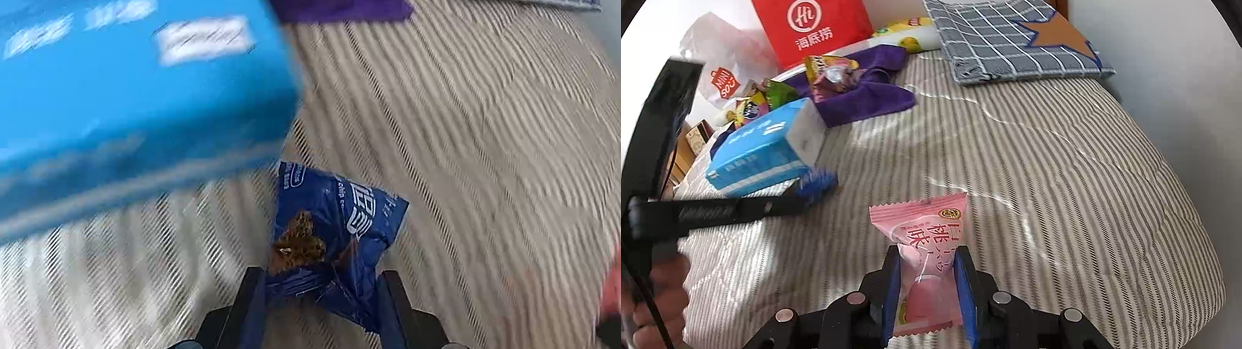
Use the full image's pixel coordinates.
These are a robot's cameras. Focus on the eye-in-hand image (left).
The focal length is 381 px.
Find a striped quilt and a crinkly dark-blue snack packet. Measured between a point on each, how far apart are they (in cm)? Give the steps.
Striped quilt: pixel (500, 133), depth ≈ 20.2 cm
Crinkly dark-blue snack packet: pixel (336, 238), depth ≈ 13.0 cm
Gap in the image plane ≈ 10.9 cm
Depth gap = 20.2 - 13.0 = 7.2 cm
Total distance = √(gap in the image plane² + depth gap²) = √(10.9² + 7.2²) = 13.1 cm
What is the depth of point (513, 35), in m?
0.251
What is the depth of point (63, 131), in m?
0.084
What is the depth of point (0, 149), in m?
0.076
